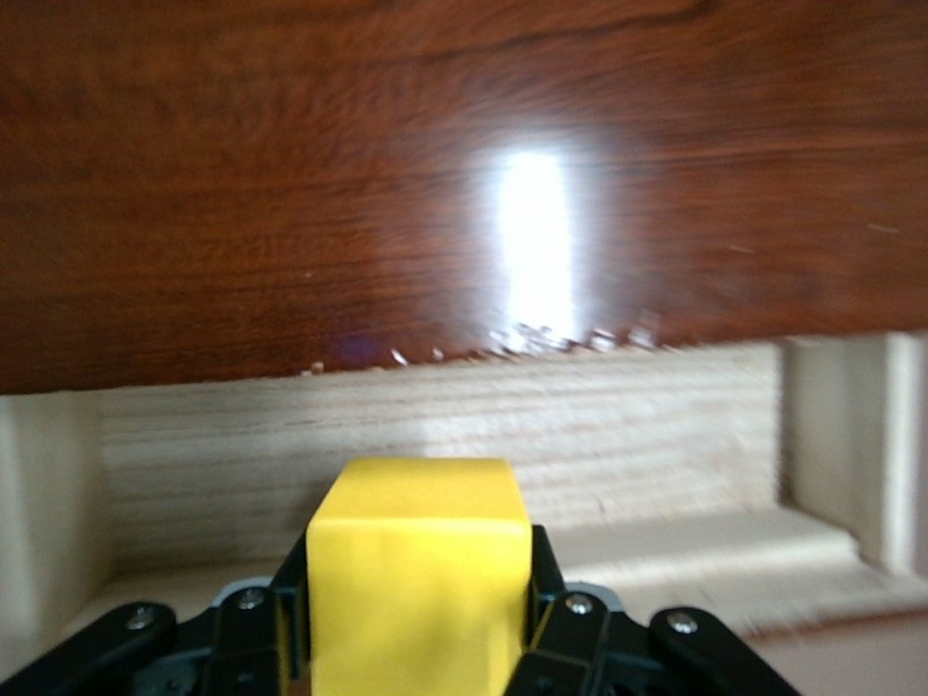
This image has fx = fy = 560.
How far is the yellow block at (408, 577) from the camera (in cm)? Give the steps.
Real size: about 5.0 cm
Edge pixels: (308, 577), (529, 577)
Size in the image = 529 - 308 = 221 px
Distance = focal length * real size / size in the image = 560 * 5.0 / 221 = 12.7 cm
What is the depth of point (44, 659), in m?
0.097
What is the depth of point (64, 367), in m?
0.135
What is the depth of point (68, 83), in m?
0.132
